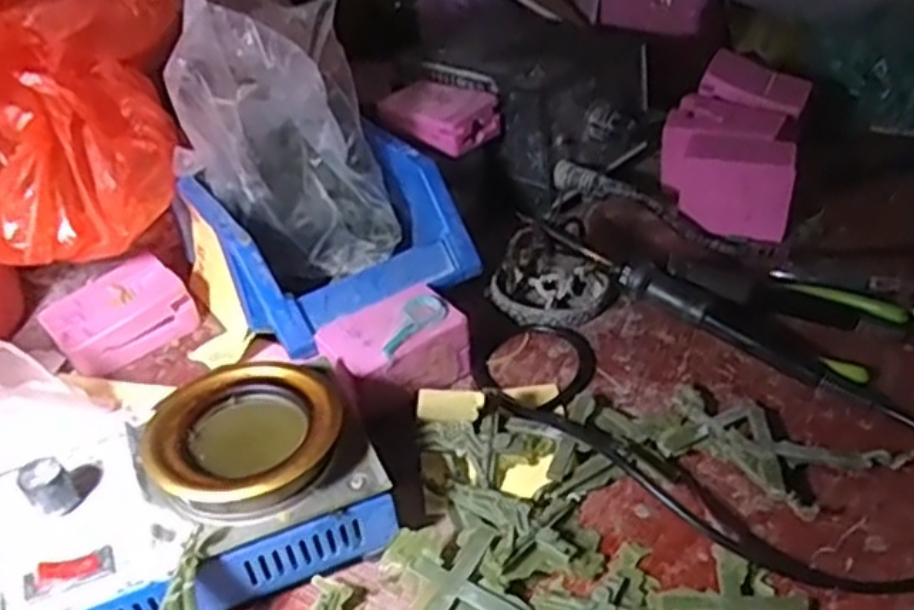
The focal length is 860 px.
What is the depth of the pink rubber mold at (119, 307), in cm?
48.6
